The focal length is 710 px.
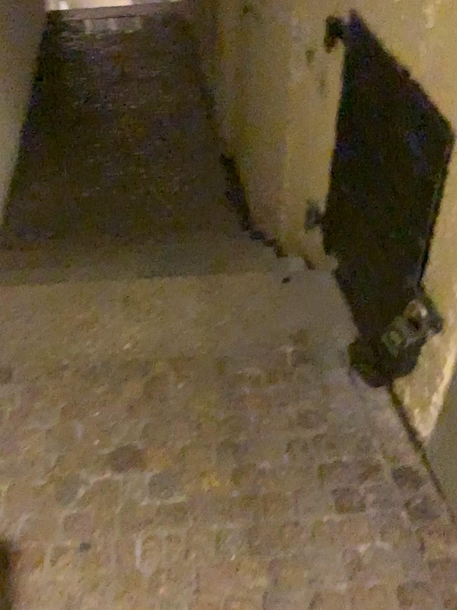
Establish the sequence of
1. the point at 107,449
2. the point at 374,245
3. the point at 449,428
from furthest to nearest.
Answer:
the point at 374,245
the point at 107,449
the point at 449,428

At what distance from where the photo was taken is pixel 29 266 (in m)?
2.21

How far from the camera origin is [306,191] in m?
2.39

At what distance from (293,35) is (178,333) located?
1146 mm

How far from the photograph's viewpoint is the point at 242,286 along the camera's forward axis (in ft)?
6.47

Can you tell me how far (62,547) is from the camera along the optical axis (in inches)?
52.7

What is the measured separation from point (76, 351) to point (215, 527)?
0.62m

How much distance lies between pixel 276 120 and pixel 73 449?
184 cm

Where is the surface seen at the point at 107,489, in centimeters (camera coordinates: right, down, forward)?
(-25, 38, 144)

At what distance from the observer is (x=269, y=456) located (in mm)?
1514

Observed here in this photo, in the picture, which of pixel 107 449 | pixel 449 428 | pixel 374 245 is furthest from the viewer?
pixel 374 245

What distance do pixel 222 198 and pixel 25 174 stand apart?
1248mm

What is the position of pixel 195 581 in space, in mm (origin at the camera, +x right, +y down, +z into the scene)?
(-61, 507, 1286)

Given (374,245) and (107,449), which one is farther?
(374,245)

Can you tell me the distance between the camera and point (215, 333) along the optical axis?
5.97ft

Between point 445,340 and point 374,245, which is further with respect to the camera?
point 374,245

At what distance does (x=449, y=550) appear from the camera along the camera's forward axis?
1.33 meters

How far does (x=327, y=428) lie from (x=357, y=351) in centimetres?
25

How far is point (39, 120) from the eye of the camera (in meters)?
4.99

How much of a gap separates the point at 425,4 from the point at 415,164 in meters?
0.29

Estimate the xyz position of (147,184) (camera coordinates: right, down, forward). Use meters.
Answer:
(-0.47, -0.70, 4.19)

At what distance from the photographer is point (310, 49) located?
7.19 feet
